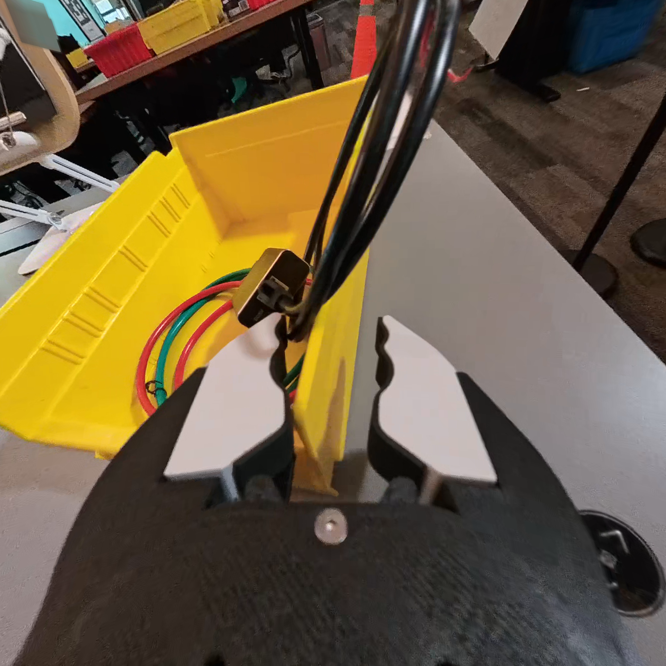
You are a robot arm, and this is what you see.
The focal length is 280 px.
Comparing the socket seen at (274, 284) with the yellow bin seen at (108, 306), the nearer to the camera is the socket.
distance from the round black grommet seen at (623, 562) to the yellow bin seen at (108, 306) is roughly 0.34 metres
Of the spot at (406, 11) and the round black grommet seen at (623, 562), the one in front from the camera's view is the spot at (406, 11).
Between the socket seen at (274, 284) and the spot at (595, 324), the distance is 0.20 metres.
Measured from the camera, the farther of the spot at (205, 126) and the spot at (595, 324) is the spot at (205, 126).
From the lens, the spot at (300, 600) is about 0.04 metres away.
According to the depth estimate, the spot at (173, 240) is 0.27 metres from the camera.
